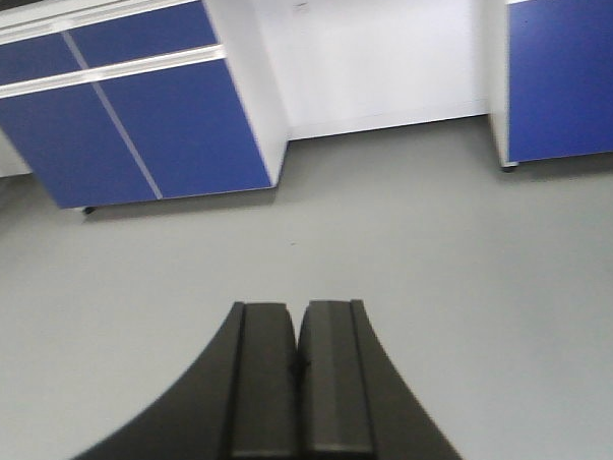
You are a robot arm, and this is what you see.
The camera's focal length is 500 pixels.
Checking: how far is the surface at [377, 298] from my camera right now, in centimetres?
120.6 centimetres
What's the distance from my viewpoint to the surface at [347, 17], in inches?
58.1 inches
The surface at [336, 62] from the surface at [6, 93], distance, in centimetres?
97.9 centimetres
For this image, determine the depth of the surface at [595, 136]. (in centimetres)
128.2 centimetres
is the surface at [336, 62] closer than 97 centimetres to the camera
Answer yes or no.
No
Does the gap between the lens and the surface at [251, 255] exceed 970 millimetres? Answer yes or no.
Yes
